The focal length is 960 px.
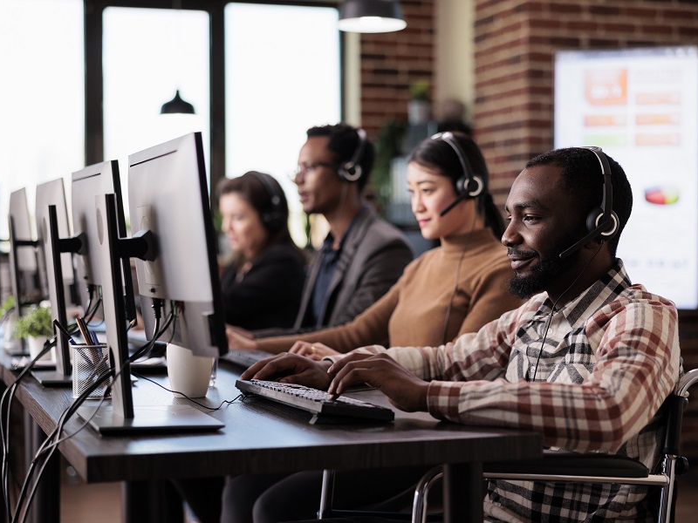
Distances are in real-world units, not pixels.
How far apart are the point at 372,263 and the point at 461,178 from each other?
56 cm

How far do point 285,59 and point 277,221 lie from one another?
94.2 inches

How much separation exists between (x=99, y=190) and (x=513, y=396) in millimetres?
866

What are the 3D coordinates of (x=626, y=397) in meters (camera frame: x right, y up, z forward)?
(0.38, -0.19, 1.32)

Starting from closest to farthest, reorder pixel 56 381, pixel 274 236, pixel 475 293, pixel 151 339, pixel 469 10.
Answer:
pixel 151 339 < pixel 56 381 < pixel 475 293 < pixel 274 236 < pixel 469 10

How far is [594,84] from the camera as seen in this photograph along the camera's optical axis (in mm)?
4243

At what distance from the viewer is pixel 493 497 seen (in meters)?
1.68

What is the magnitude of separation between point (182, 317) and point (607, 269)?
73 centimetres

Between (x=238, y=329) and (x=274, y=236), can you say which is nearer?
(x=238, y=329)

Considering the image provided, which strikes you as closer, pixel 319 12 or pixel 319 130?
pixel 319 130

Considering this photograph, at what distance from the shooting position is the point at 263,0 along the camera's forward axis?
560 cm

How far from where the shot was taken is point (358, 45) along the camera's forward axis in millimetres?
5571

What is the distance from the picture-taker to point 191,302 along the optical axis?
4.54 ft

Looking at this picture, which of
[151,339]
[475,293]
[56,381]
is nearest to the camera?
[151,339]

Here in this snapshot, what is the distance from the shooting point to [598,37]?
4.46 metres

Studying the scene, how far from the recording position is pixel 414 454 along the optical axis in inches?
48.3

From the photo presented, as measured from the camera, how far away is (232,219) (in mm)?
3549

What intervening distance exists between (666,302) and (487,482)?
0.46m

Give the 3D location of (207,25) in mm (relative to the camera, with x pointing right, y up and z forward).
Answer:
(-822, 1369, 5552)

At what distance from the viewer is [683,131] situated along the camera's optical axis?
13.6ft

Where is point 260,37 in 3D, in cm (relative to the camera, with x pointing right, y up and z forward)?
(-52, 132, 563)

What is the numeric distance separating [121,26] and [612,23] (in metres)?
2.68

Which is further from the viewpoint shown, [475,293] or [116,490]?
[116,490]
